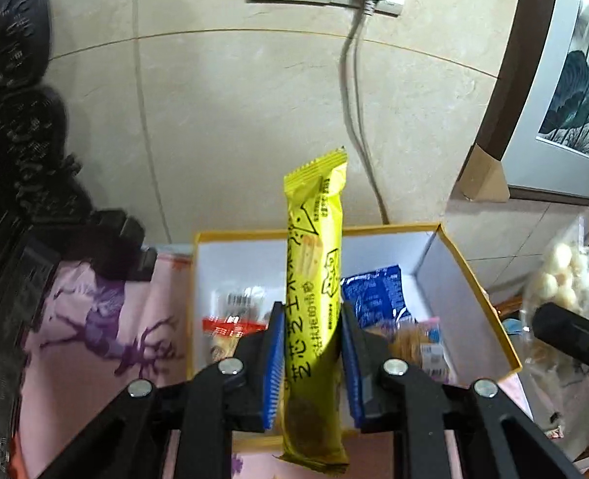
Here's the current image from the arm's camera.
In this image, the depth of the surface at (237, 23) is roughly 26.1 centimeters.
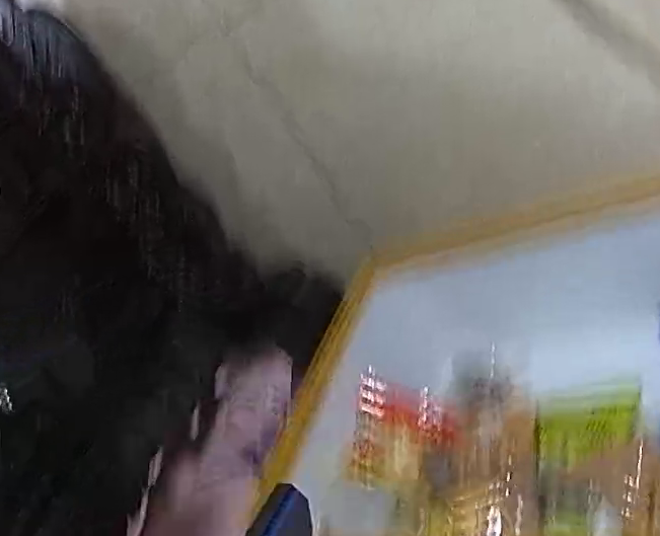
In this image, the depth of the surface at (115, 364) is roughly 60.0 centimeters.
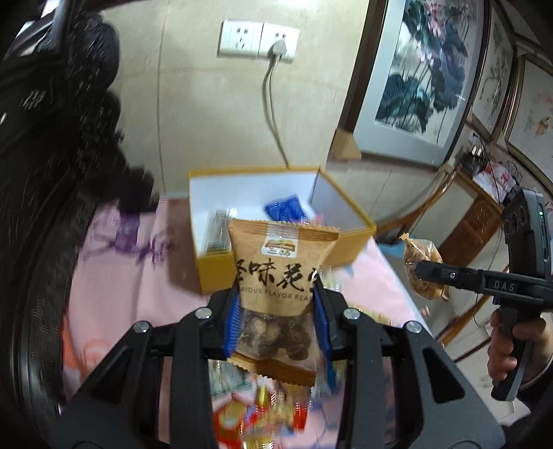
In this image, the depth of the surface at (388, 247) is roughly 90.7 centimeters.
